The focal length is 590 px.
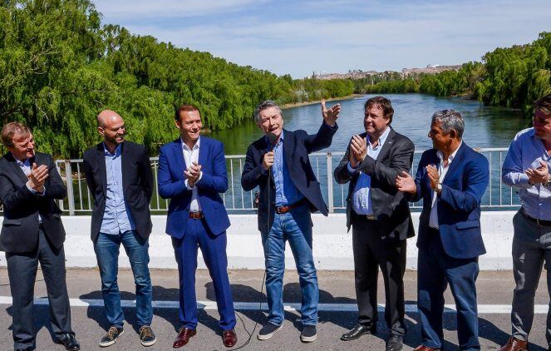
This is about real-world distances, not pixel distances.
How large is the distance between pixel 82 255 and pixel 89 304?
1395 millimetres

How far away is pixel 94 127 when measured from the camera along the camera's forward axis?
28.8m

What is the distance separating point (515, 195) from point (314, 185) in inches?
509

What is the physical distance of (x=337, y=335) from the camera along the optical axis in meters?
4.72

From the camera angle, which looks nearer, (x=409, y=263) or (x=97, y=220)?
(x=97, y=220)

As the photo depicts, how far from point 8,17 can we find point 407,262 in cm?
2638

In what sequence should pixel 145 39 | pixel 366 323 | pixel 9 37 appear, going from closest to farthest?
pixel 366 323
pixel 9 37
pixel 145 39

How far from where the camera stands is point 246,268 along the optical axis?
665 cm

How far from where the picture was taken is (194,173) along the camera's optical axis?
437 centimetres

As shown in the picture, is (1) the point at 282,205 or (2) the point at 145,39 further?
(2) the point at 145,39

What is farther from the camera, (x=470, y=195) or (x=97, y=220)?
(x=97, y=220)

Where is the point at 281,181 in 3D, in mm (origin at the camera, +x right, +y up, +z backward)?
(48, -50, -4739)

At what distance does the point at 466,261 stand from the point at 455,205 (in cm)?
44

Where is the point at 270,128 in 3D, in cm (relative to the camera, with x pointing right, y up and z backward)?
(-4, 37, -459)

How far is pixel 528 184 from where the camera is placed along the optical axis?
3959 millimetres

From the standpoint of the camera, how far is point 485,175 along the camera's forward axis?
3.94 metres

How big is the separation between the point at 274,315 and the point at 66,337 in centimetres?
167

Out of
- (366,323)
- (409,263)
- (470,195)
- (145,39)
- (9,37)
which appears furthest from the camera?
(145,39)

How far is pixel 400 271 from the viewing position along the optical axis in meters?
4.49

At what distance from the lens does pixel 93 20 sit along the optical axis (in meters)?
40.5

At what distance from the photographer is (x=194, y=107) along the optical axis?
185 inches

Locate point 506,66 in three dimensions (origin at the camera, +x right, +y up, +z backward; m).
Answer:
(28.37, 13.32, -71.13)

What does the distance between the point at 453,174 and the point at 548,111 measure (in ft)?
2.41
